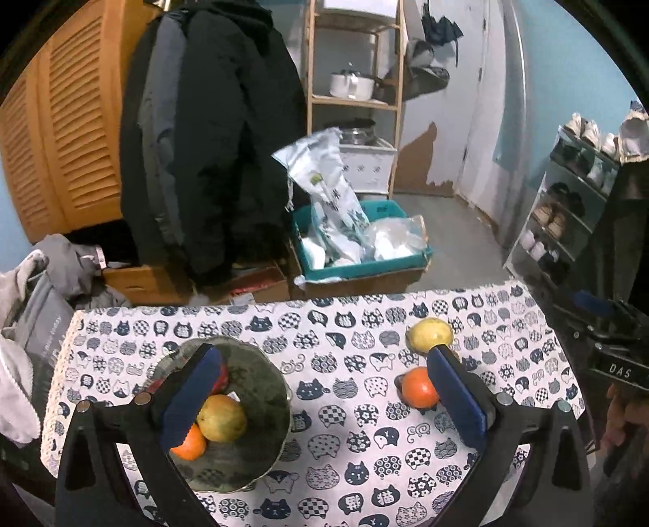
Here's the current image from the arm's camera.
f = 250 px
Q: In this picture, how far from the camera is the spot at <250, 125>?
A: 484 mm
Q: In this picture, how far from the camera is the spot at <350, 76>?
A: 592 mm
Q: In this picture, how far from the camera is the spot at <417, 357>?
A: 405 mm
Q: In this picture, how far from the camera is the spot at <207, 465>?
A: 252 mm
Q: In this picture, how far from the camera is the spot at <380, 432>?
A: 305 mm
Q: In this picture, how far from the camera is the spot at <300, 444>?
A: 280 mm
Q: Give me the range from the camera to the spot at <472, 363>.
A: 392 mm
Q: how far apart the spot at <417, 357> and the spot at <250, 125>
A: 601 mm
